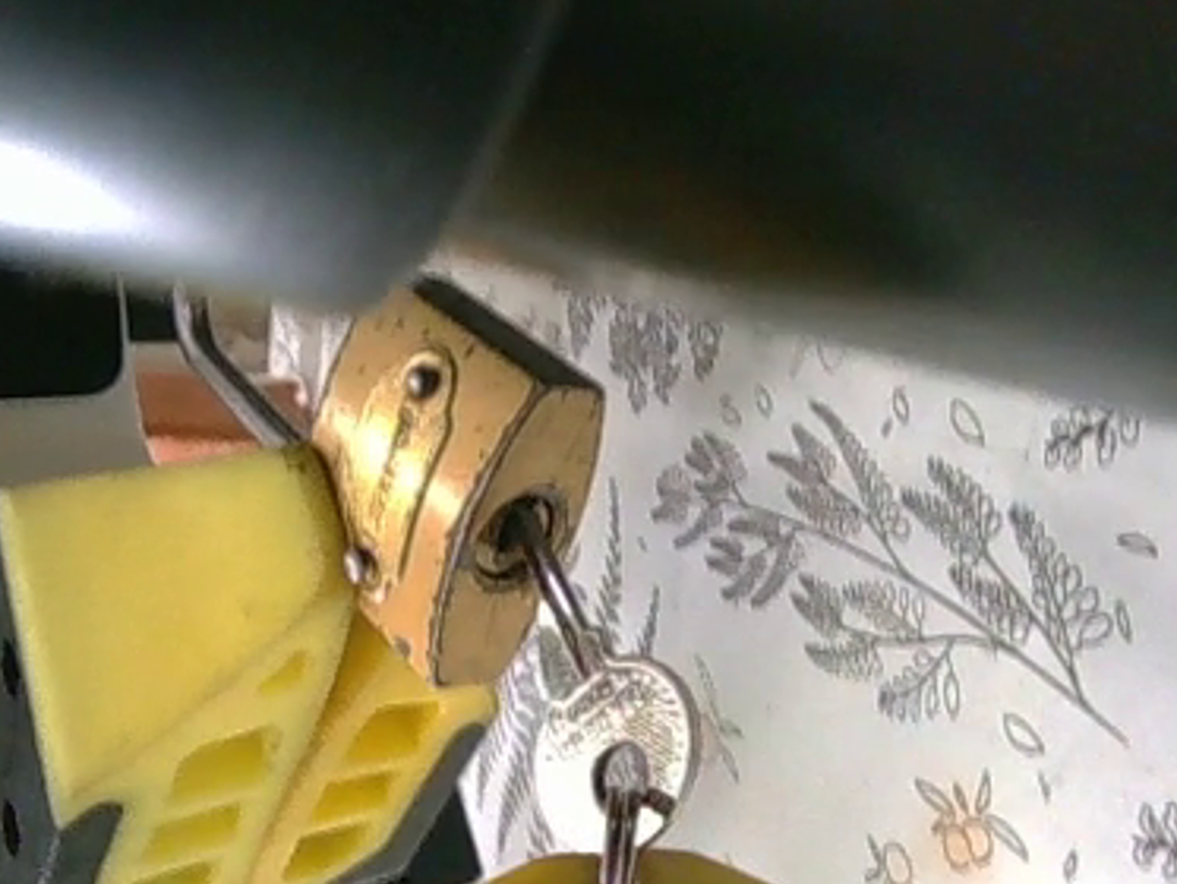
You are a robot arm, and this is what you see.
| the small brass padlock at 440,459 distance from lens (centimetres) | 10.5 |
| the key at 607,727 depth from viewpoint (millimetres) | 103 |
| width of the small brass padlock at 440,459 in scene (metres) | 0.027 |
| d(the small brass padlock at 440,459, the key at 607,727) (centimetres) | 2.6 |
